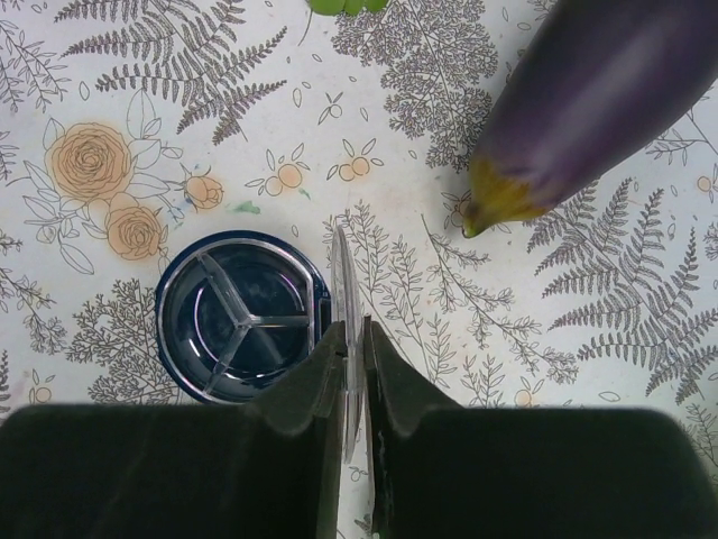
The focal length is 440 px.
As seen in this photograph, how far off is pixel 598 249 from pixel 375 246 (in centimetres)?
12.3

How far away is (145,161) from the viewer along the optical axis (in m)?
0.219

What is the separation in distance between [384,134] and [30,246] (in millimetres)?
185

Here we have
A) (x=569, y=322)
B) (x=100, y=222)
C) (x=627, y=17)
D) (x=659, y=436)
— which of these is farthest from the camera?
(x=569, y=322)

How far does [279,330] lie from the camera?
0.196m

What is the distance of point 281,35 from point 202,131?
0.213 ft

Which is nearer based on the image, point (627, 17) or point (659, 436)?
point (659, 436)

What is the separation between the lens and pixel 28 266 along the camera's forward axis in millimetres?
213

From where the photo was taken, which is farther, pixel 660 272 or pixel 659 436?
pixel 660 272

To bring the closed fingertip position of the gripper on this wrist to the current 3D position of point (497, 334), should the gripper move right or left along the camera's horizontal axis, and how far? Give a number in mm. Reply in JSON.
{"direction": "right", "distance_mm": 75}

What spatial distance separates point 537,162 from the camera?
7.29 inches

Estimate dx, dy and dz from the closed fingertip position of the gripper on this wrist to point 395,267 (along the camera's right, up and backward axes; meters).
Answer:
(0.020, 0.023, -0.080)

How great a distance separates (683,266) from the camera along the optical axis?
9.61 inches

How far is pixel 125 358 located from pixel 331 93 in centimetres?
16.9

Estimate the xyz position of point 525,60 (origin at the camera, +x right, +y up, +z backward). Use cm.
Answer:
(7.5, 9.7, -19.7)

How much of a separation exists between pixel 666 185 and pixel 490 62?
12.1 cm

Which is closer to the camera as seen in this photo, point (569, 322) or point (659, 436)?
point (659, 436)

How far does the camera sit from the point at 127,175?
218 mm

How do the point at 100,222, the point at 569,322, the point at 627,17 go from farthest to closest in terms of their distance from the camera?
the point at 569,322, the point at 100,222, the point at 627,17

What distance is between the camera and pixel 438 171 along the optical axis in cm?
23.3

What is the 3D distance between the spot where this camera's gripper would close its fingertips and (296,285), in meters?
0.051

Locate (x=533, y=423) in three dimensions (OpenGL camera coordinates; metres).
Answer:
(0.013, -0.011, -0.034)

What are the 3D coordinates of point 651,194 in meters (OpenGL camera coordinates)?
(0.163, 0.044, -0.243)

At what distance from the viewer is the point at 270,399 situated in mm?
83

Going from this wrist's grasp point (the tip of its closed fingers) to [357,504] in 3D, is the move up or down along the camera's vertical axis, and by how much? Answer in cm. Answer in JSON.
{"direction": "down", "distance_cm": 9.9}

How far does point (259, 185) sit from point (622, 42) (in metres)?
0.170

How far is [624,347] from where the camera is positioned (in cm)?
24.0
